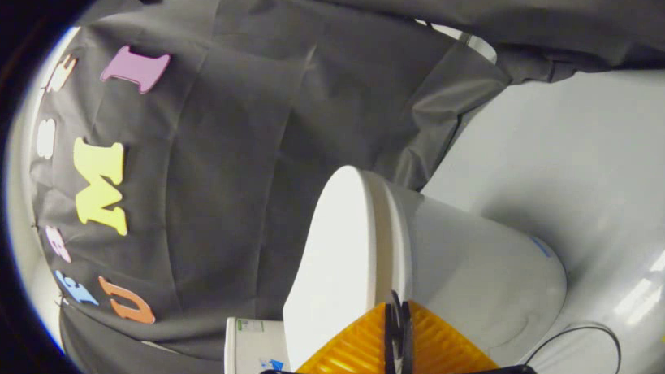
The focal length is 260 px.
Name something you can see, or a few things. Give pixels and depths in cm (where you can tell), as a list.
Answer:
- glossy white floor (618, 165): 22.7 cm
- thin dark cable (619, 353)
- bowl (480, 271)
- tank (252, 360): 43.3 cm

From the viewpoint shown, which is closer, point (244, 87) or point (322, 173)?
point (244, 87)

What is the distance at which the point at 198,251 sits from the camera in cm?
96.9

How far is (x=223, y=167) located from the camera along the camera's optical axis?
911mm

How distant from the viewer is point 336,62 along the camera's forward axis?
0.805 meters

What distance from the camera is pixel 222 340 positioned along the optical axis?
112.9 centimetres

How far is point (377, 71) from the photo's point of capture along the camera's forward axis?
0.813 metres

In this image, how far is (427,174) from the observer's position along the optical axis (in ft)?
3.331

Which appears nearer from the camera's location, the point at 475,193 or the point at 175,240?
the point at 475,193

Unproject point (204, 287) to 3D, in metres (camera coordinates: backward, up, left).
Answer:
(-1.021, -0.499, 0.629)

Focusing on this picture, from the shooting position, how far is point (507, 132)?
558 millimetres

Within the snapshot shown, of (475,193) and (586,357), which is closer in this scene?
(586,357)

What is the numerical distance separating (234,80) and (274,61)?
0.522 feet

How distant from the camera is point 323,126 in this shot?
3.107 ft

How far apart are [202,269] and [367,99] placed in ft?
3.407

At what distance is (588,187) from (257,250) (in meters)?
1.108

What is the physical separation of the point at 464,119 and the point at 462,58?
0.252 m

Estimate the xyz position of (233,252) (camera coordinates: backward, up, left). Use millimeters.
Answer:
(-1016, -299, 431)
